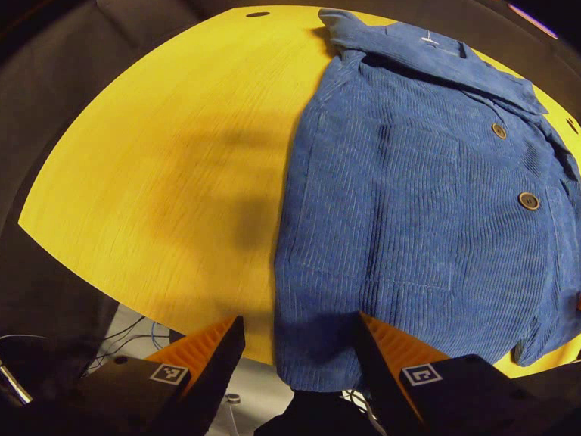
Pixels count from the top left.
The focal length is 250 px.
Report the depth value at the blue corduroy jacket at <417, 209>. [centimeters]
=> 16.0
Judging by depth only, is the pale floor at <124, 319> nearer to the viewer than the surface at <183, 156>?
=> no
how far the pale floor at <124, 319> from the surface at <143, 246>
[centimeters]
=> 86.6
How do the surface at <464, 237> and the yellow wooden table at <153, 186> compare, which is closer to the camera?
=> surface at <464, 237>
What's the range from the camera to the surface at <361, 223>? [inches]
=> 6.4
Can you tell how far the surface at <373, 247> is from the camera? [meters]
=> 0.156
